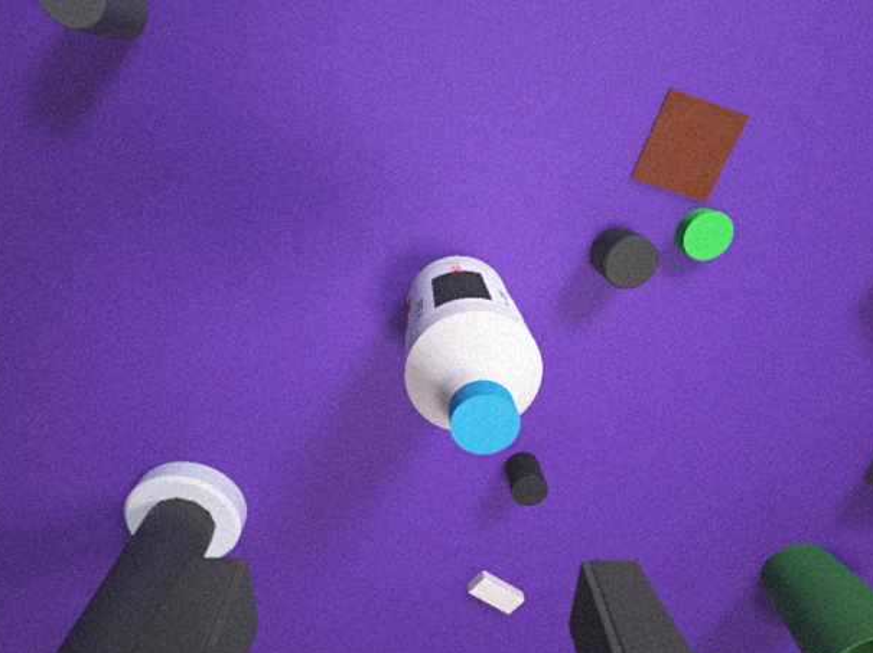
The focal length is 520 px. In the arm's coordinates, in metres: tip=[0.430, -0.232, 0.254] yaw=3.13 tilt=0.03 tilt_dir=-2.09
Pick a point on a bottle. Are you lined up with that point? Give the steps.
Bottle: pixel (469, 353)
Where the gripper would land: (411, 248)
Gap right in the image ≈ 0.026 m
Gap up in the image ≈ -0.019 m
Image right, in the arm's axes = (cos(yaw), sin(yaw)) = (cos(3.13), sin(3.13)) = (-1.000, 0.012)
Image up, in the arm's axes = (-sin(yaw), cos(yaw)) = (-0.012, -1.000)
Move = gap right · image right + gap up · image up = 0.026 · (-1.000, 0.012) + (-0.019) · (-0.012, -1.000) = (-0.026, 0.019) m
New position = tip + move = (0.430, -0.232) + (-0.026, 0.019) = (0.404, -0.213) m
Length of the move = √((-0.026)² + 0.019²) = 0.032 m
Lined up (within 0.02 m)? 0.032 ≥ 0.02, so no
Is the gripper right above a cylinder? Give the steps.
Cylinder: pixel (624, 257)
Where the gripper would land: (411, 248)
Gap right in the image ≈ 0.128 m
Gap up in the image ≈ 0.003 m
Image right, in the arm's axes = (cos(yaw), sin(yaw)) = (cos(3.13), sin(3.13)) = (-1.000, 0.012)
Image up, in the arm's axes = (-sin(yaw), cos(yaw)) = (-0.012, -1.000)
Move = gap right · image right + gap up · image up = 0.128 · (-1.000, 0.012) + 0.003 · (-0.012, -1.000) = (-0.128, -0.001) m
New position = tip + move = (0.430, -0.232) + (-0.128, -0.001) = (0.302, -0.233) m
Length of the move = √((-0.128)² + (-0.001)²) = 0.128 m
Lined up (within 0.02 m)? 0.128 ≥ 0.02, so no
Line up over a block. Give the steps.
Block: pixel (495, 591)
Where the gripper would land: (411, 248)
Gap right in the image ≈ 0.076 m
Gap up in the image ≈ -0.303 m
Image right, in the arm's axes = (cos(yaw), sin(yaw)) = (cos(3.13), sin(3.13)) = (-1.000, 0.012)
Image up, in the arm's axes = (-sin(yaw), cos(yaw)) = (-0.012, -1.000)
Move = gap right · image right + gap up · image up = 0.076 · (-1.000, 0.012) + (-0.303) · (-0.012, -1.000) = (-0.072, 0.304) m
New position = tip + move = (0.430, -0.232) + (-0.072, 0.304) = (0.358, 0.072) m
Length of the move = √((-0.072)² + 0.304²) = 0.312 m
Already lined up (within 0.02 m)? 0.312 ≥ 0.02, so no
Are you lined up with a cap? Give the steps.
Cap: pixel (703, 234)
Where the gripper would land: (411, 248)
Gap right in the image ≈ 0.184 m
Gap up in the image ≈ 0.014 m
Image right, in the arm's axes = (cos(yaw), sin(yaw)) = (cos(3.13), sin(3.13)) = (-1.000, 0.012)
Image up, in the arm's axes = (-sin(yaw), cos(yaw)) = (-0.012, -1.000)
Move = gap right · image right + gap up · image up = 0.184 · (-1.000, 0.012) + 0.014 · (-0.012, -1.000) = (-0.184, -0.012) m
New position = tip + move = (0.430, -0.232) + (-0.184, -0.012) = (0.246, -0.244) m
Length of the move = √((-0.184)² + (-0.012)²) = 0.184 m
Lined up (within 0.02 m)? 0.184 ≥ 0.02, so no
